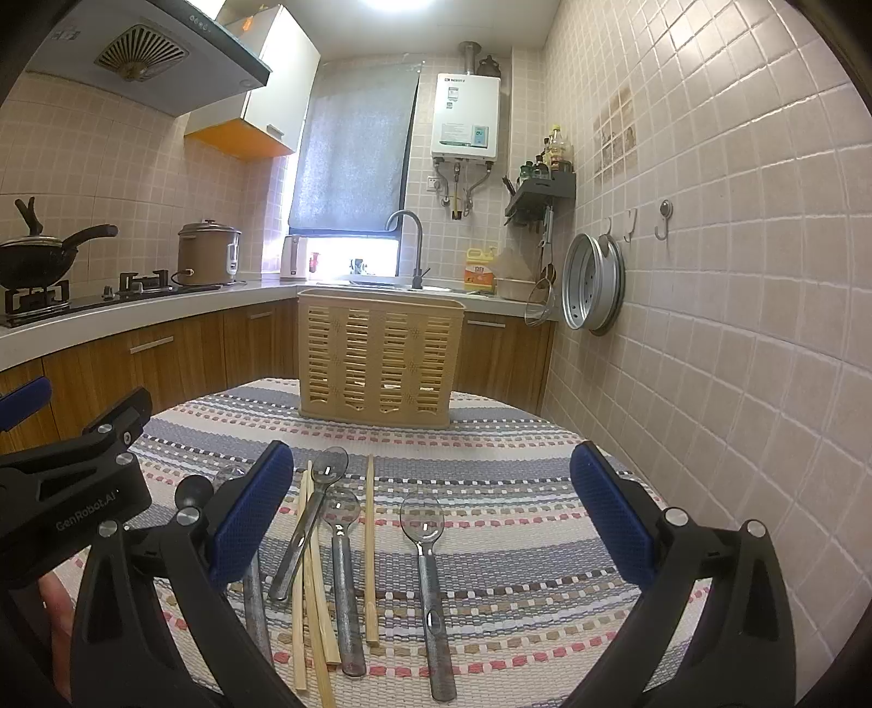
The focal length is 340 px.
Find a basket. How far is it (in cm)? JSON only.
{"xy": [376, 355], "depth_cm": 36.1}
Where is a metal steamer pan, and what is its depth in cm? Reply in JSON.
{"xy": [594, 291], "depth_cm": 70.3}
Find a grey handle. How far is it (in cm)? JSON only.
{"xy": [346, 579], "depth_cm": 17.3}
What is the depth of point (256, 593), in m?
0.144
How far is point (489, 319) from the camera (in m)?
1.231
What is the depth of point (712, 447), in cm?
34.1
